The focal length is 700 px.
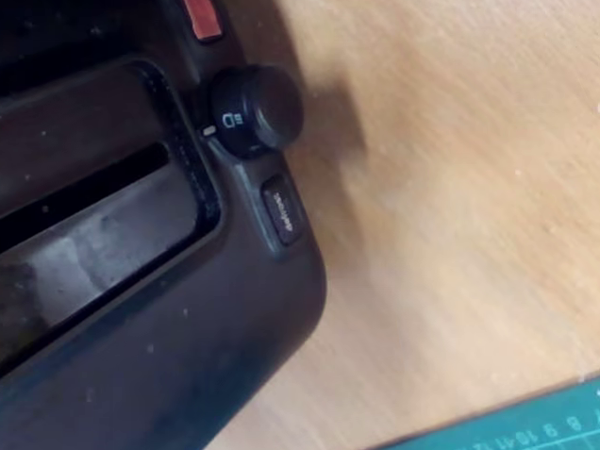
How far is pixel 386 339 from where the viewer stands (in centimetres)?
38.1

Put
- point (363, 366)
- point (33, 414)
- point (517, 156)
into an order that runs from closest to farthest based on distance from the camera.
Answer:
point (33, 414) < point (517, 156) < point (363, 366)

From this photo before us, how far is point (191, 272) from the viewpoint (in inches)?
10.30

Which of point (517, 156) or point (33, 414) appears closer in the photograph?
point (33, 414)

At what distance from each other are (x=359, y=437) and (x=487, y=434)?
0.090m

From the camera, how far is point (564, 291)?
0.308m

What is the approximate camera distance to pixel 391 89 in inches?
12.32

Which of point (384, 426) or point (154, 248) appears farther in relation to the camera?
point (384, 426)

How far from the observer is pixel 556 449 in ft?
1.134

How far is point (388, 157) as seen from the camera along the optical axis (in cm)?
32.9

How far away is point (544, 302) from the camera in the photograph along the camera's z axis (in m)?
0.315

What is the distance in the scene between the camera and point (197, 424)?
0.264 m

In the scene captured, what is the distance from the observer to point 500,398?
354 millimetres

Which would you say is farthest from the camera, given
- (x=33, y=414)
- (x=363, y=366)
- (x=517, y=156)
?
(x=363, y=366)

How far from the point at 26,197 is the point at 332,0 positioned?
161 millimetres

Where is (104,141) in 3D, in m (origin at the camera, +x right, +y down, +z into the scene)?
(-0.065, -0.028, 0.242)

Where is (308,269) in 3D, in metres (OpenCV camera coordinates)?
(0.003, 0.020, 0.321)

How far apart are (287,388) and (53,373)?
247mm

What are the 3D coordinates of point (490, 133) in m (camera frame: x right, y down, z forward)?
(0.082, -0.040, 0.296)

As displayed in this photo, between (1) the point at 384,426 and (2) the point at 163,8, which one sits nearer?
(2) the point at 163,8

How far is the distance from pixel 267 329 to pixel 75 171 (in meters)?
0.105

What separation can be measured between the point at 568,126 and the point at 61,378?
208 mm

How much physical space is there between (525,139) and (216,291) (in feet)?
0.468
